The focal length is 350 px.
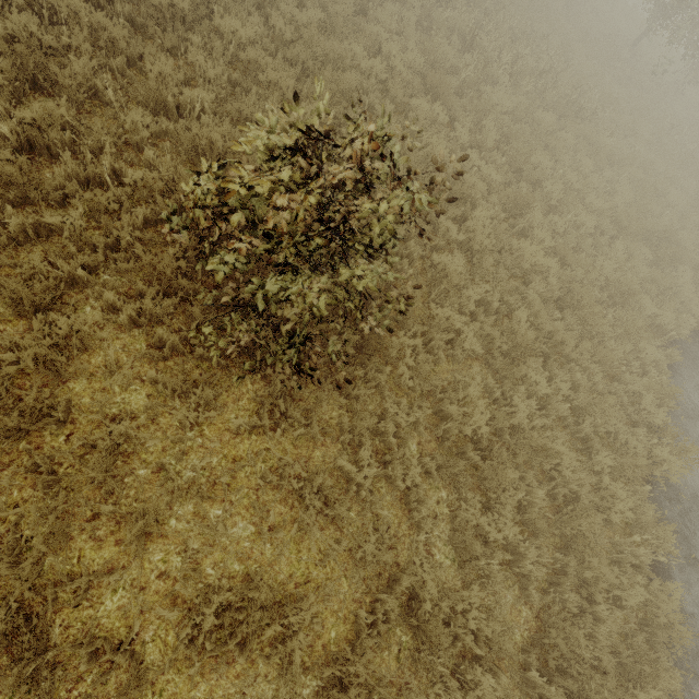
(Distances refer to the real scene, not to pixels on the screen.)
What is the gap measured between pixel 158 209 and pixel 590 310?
749 cm

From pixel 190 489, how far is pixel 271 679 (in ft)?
6.22

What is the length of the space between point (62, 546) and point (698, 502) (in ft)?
33.1

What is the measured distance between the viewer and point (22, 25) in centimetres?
455

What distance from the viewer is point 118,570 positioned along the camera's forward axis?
3.03 meters

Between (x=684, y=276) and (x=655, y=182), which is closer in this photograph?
(x=684, y=276)

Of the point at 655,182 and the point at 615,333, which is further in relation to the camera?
the point at 655,182

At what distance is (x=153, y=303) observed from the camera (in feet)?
13.6

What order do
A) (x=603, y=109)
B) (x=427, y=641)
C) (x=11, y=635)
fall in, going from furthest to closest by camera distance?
(x=603, y=109) > (x=427, y=641) > (x=11, y=635)

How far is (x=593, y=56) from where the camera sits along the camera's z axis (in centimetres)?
1558

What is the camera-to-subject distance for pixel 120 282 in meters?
4.13

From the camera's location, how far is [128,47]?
543 cm

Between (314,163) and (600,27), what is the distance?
80.0ft

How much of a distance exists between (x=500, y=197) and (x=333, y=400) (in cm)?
624

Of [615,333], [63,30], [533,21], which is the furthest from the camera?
[533,21]

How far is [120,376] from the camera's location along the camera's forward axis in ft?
11.2

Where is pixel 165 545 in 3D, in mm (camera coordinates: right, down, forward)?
(-1716, 1829, 3260)

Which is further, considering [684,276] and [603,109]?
[603,109]

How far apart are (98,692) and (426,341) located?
5.07m

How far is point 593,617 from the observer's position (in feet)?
15.3

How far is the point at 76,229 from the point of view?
12.6 feet

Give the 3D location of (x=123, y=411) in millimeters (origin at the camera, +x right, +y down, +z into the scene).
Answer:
(-2356, 645, 3650)

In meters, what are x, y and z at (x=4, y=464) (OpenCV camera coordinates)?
(-3.09, 1.03, 3.13)
